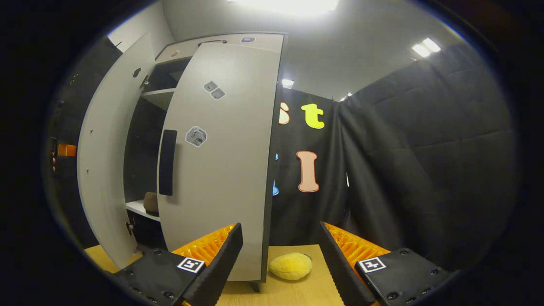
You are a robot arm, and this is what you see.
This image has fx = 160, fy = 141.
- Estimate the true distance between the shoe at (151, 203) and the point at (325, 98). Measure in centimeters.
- Roughly 132.6 cm.
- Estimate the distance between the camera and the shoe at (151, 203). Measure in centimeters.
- Roughly 34.7 cm.
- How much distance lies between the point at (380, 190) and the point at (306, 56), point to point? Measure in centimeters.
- Roughly 154.7 cm.
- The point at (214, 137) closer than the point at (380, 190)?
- Yes.
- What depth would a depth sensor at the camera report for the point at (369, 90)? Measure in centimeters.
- Roughly 84.5 cm.
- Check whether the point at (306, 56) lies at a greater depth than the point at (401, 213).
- Yes.
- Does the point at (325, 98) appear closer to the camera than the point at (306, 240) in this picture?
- No.
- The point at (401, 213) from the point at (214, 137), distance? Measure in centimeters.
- Roughly 85.7 cm.
